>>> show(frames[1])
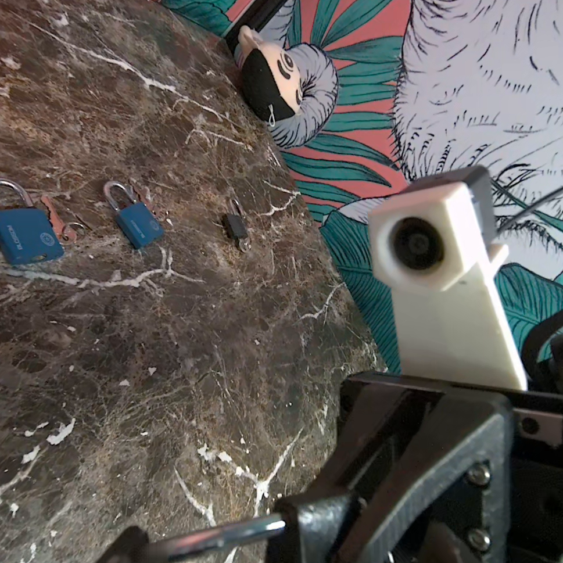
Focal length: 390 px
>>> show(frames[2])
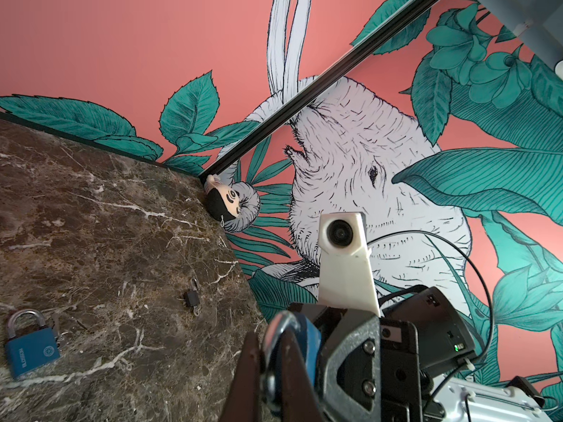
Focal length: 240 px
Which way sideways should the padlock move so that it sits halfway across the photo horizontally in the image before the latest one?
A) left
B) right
B
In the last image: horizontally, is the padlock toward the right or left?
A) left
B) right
A
